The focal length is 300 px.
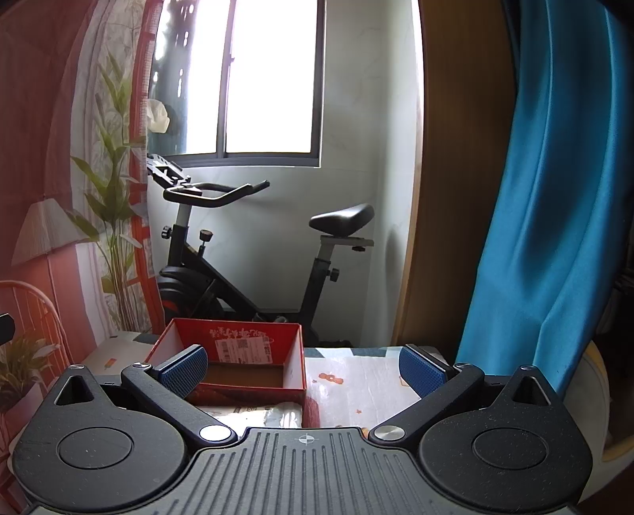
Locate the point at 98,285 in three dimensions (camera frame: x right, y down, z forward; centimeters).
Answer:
(-59.5, 2.6, 70.0)

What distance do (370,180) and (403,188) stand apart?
1.387 feet

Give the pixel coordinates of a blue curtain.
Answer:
(555, 198)

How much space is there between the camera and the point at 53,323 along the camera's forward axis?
0.51m

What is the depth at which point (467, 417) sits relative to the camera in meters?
0.06

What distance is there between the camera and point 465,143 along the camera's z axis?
648 millimetres

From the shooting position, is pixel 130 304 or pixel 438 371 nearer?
pixel 438 371

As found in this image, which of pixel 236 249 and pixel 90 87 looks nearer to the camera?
pixel 90 87

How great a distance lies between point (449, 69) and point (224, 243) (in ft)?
3.94

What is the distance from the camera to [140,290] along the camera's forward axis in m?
0.93

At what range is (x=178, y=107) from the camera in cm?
133.6

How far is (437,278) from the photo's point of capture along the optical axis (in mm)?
782

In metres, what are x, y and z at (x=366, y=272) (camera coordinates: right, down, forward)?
(0.301, -0.020, 1.421)

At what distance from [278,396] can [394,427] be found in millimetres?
428

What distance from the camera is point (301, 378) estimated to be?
1.599 ft

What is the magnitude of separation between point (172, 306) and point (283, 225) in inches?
24.49

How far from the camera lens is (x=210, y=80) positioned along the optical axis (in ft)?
4.19

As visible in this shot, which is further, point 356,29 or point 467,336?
point 356,29
